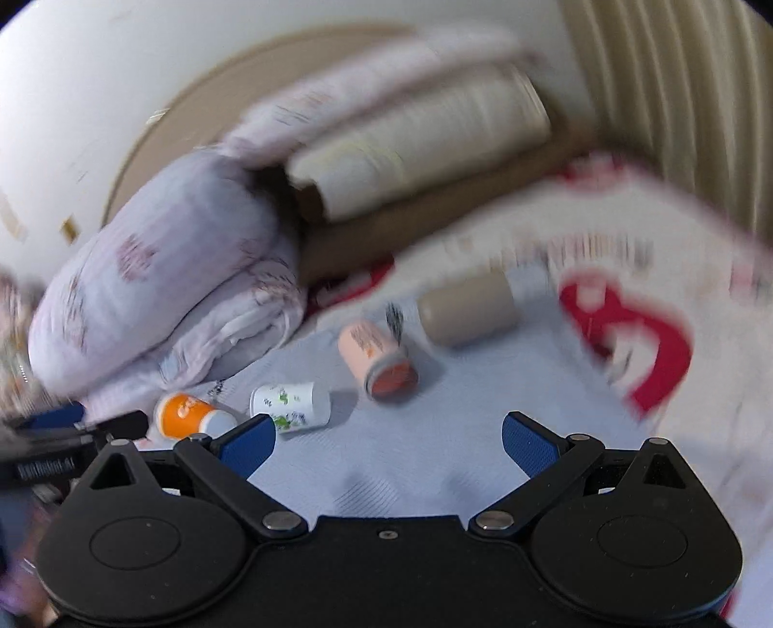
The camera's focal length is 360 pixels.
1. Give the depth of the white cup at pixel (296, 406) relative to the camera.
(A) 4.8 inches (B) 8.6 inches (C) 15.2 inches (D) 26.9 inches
C
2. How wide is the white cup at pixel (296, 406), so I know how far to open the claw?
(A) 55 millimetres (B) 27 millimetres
A
